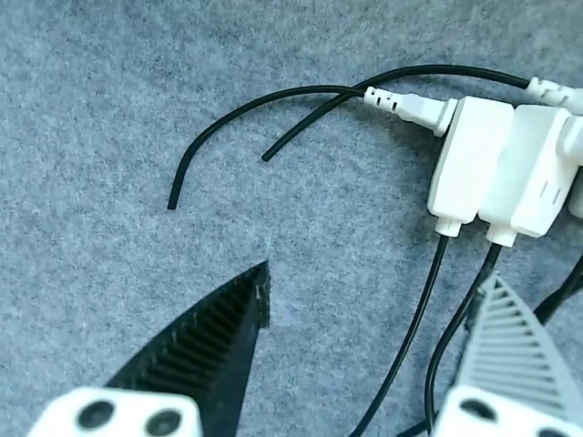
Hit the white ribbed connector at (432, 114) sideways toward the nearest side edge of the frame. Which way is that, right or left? right
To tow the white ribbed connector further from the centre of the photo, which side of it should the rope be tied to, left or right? right
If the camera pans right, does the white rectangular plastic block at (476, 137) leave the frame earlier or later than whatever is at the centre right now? later
